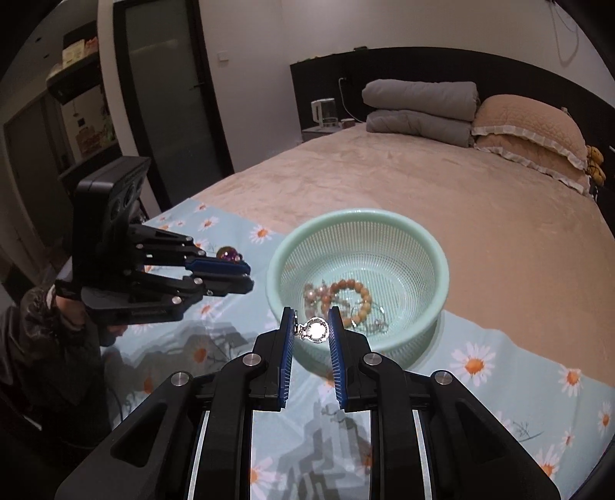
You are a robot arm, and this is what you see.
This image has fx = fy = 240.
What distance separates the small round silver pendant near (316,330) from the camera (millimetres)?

120 mm.

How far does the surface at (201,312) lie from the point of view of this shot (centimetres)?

33.0 cm from the camera.

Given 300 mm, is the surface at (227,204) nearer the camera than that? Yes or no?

no

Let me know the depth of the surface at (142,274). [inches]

The surface at (142,274) sits about 6.0 in away.

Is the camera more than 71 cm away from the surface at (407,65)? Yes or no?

yes

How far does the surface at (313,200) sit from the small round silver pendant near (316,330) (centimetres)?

About 46.9 cm, straight-line.

